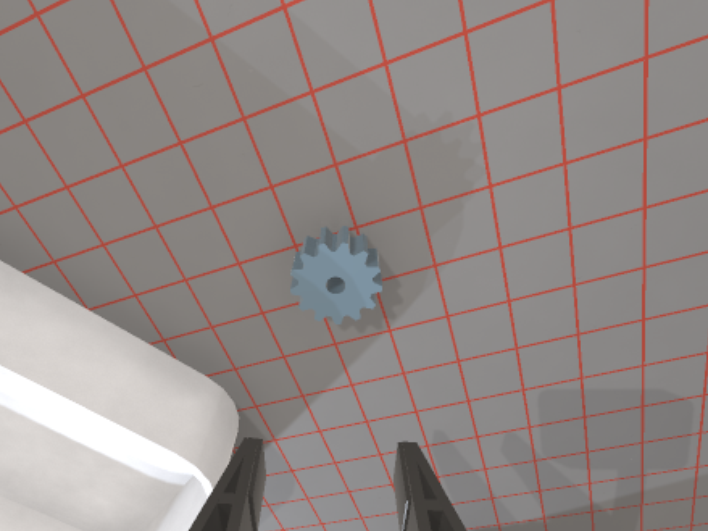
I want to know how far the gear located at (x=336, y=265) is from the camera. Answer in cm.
23 cm
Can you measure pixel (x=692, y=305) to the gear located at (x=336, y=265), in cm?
20 cm
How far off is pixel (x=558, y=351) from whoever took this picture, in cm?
28 cm
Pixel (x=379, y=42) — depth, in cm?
21 cm
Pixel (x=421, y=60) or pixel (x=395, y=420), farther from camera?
pixel (x=395, y=420)
